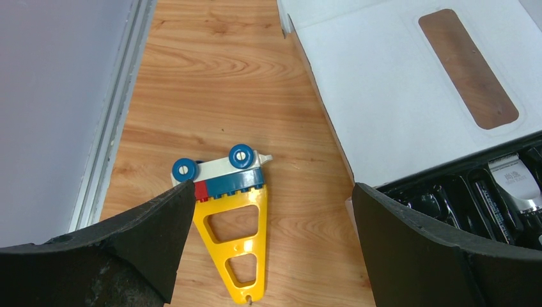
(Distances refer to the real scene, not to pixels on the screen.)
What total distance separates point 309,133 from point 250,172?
3.96 inches

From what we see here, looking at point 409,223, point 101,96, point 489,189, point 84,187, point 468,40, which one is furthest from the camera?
point 101,96

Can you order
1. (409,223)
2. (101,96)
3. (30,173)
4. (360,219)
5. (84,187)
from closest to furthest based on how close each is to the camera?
(409,223)
(360,219)
(30,173)
(84,187)
(101,96)

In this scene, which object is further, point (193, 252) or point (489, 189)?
point (193, 252)

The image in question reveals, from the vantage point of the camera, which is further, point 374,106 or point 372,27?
point 372,27

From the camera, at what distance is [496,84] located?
0.292 metres

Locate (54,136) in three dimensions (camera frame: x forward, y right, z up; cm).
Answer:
(36.7, -29.8, 2.7)

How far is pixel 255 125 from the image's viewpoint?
365 mm

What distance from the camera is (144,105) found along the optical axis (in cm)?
38.5

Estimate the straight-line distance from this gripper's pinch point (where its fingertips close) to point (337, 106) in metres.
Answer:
0.181

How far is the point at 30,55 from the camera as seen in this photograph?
32.1 cm

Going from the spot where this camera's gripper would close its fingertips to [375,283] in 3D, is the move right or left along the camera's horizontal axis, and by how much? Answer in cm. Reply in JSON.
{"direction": "right", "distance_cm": 4.4}

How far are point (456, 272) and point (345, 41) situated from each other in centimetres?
30.4

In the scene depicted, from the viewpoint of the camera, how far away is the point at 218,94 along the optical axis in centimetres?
37.9

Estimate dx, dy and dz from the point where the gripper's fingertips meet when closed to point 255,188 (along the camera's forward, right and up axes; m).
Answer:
(0.162, -0.021, -0.019)

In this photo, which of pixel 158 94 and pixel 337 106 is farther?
pixel 158 94

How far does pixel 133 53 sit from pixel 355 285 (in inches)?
17.96

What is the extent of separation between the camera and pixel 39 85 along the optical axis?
33.6 centimetres

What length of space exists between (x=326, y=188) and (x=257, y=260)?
116mm

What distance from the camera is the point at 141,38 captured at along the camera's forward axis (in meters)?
0.433

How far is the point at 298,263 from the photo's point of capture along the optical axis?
0.324 m

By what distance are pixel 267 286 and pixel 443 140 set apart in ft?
0.824

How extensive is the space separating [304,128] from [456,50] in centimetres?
19.1

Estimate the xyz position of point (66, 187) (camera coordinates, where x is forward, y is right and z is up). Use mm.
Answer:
(395, -304, -44)

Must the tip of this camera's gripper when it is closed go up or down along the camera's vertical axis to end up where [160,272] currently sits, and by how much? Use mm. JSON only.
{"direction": "down", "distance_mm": 26}

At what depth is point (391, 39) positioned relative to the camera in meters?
0.316

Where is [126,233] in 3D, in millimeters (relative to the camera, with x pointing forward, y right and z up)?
(80, -44, -23)
